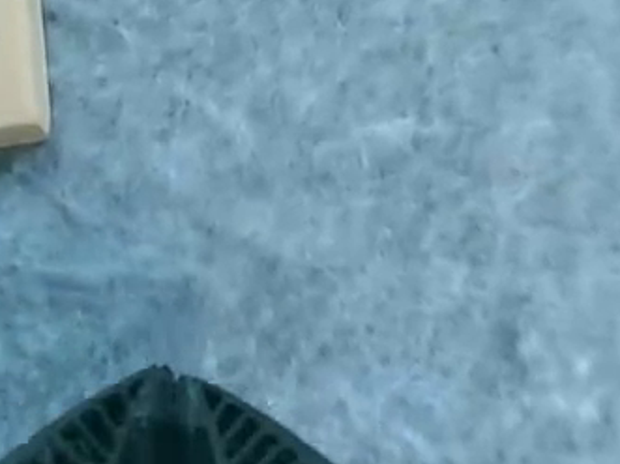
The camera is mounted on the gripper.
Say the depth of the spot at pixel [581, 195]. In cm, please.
14.1 centimeters.
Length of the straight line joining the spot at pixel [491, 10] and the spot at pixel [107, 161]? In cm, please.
7.0 centimeters.
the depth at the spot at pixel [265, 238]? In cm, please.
13.9 centimeters.
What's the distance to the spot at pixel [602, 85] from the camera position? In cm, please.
14.5 centimeters.
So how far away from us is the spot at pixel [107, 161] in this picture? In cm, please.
14.2 centimeters.
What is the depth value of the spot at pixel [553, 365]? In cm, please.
13.7 centimeters.
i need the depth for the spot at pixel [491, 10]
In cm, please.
14.7 centimeters.
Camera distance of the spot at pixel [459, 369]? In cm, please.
13.6 centimeters.
